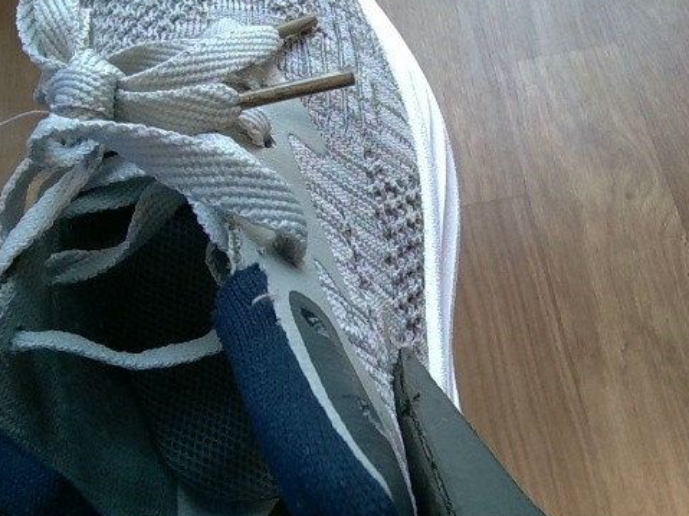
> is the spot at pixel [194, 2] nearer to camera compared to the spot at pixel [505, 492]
no
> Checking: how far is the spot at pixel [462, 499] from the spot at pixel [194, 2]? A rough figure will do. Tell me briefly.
roughly 122 mm
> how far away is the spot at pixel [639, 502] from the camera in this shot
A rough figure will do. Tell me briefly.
Maybe 431 mm.
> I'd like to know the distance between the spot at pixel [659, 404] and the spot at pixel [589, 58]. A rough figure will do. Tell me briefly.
approx 322 mm
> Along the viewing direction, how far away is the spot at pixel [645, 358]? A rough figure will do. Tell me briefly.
Around 463 mm.
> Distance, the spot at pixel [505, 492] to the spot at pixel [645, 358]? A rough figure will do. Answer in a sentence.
They're about 457 mm apart.
